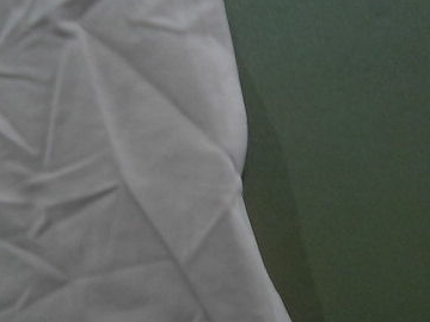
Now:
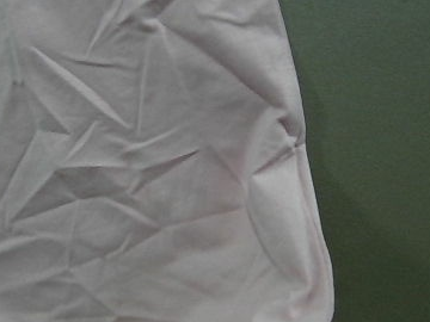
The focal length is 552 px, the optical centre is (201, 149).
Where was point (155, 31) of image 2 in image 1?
[74, 37]
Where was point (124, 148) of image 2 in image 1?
[28, 179]
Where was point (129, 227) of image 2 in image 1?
[29, 278]
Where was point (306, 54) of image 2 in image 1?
[257, 73]
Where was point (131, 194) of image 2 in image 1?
[34, 238]
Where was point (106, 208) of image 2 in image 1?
[2, 254]
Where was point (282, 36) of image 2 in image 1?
[228, 50]
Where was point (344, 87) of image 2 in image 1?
[301, 116]
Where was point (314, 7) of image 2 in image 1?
[268, 17]
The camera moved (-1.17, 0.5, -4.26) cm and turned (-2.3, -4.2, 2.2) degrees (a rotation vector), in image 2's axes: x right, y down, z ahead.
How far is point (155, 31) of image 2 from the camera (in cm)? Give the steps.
Same point in image 1: (74, 37)
Lens distortion: small
With the camera's turn undone = (74, 37) rotated by (2.3, 4.2, -2.2) degrees = (110, 20)
Parallax in x = 110 - 155 = -45 px
Pixels from centre = 110 - 201 = -91 px
Depth = (focal length × move right - pixels from centre × move ahead) / parallax = (552 × (-1.17) - (-91) × (-4.26)) / (-45) = (-645.84 - 387.66) / (-45) = -1033.5 / (-45) = 23.0 cm
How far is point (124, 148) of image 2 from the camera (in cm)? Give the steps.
Same point in image 1: (28, 179)
Lens distortion: small
With the camera's turn undone = (28, 179) rotated by (2.3, 4.2, -2.2) degrees = (73, 162)
Parallax in x = 73 - 124 = -51 px
Pixels from centre = 73 - 201 = -128 px
Depth = (focal length × move right - pixels from centre × move ahead) / parallax = (552 × (-1.17) - (-128) × (-4.26)) / (-51) = (-645.84 - 545.28) / (-51) = -1191.12 / (-51) = 23.4 cm
